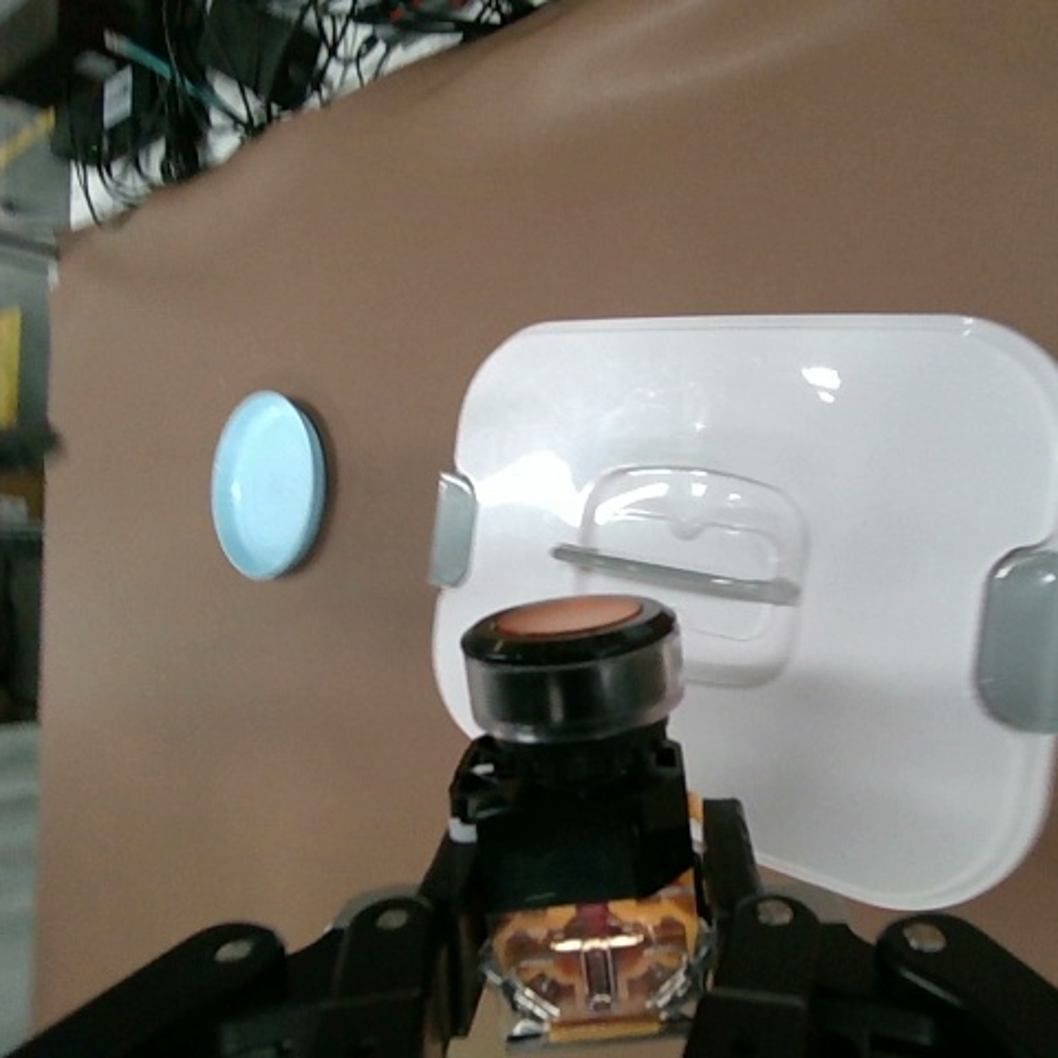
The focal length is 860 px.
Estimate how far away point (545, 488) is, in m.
0.443
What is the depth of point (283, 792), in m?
0.839
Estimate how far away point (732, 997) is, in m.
0.093
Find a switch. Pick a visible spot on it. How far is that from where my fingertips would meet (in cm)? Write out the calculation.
Where the fingertips would meet: at (601, 843), depth: about 16.4 cm
Switch: at (569, 662), depth: about 12.6 cm
Forward = object depth - fingertip depth = 12.6 - 16.4 = -3.8 cm
Right of the fingertips: about -0.2 cm
Down from the fingertips: about -4.1 cm
Straight-line distance = sqrt(forward^2 + right^2 + down^2) = sqrt((-3.8)^2 + (-0.2)^2 + (-4.1)^2) = 5.6 cm
